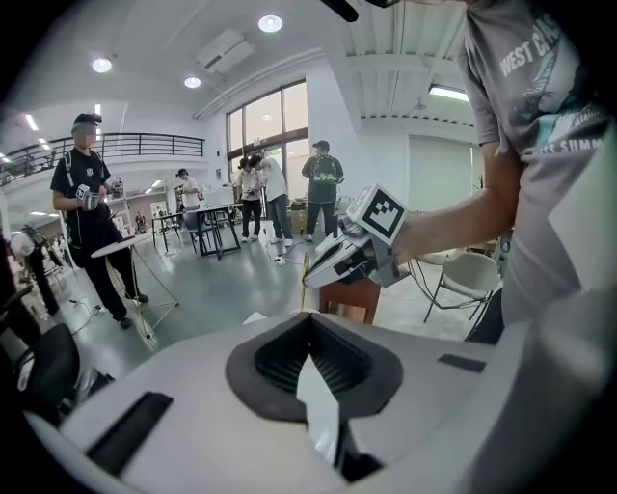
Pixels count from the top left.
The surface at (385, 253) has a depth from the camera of 209 millimeters.
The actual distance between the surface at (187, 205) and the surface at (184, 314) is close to 2641 millimeters.
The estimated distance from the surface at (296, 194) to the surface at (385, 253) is 4348 millimeters.
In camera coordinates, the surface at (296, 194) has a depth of 4251 millimeters.
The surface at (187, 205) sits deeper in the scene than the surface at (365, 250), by 2317 millimeters.
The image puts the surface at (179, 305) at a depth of 1013 millimeters.
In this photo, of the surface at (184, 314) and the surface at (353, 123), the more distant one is the surface at (353, 123).
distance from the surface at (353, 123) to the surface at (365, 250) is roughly 3455 millimeters
